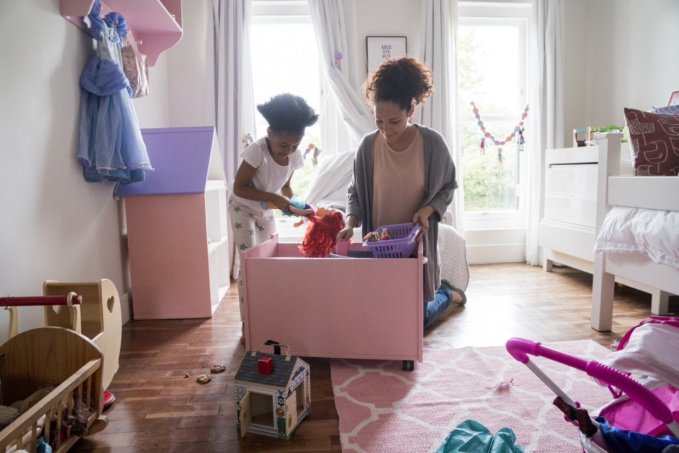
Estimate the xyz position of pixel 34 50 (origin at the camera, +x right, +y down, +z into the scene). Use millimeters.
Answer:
(-1127, -652, 1587)

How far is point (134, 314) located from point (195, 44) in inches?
83.8

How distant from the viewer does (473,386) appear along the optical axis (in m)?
1.55

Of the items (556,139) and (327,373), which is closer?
(327,373)

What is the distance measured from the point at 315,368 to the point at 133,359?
791 millimetres

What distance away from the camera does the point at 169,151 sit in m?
2.41

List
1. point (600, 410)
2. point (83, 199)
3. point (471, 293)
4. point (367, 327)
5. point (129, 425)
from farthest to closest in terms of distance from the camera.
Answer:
point (471, 293) > point (83, 199) > point (367, 327) > point (129, 425) > point (600, 410)

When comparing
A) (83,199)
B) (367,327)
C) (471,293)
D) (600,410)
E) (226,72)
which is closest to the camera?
(600,410)

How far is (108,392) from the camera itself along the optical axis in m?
1.50

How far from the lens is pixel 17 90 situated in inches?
58.4

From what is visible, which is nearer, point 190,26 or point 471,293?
point 471,293

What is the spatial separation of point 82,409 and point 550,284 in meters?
2.78

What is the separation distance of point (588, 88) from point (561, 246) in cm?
152

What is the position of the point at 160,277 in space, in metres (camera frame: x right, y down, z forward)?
(-0.97, 0.28, 2.31)

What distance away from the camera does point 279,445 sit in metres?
1.24

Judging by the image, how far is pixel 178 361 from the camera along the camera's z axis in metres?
1.81

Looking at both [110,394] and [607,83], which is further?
[607,83]

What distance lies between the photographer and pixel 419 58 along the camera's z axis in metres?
3.46

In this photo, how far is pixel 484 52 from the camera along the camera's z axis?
3.71 meters

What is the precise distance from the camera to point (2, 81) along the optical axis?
1.41m

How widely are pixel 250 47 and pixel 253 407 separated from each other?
9.27ft

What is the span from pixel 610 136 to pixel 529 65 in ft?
6.47

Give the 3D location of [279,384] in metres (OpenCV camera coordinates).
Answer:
(-0.18, 0.46, 1.25)
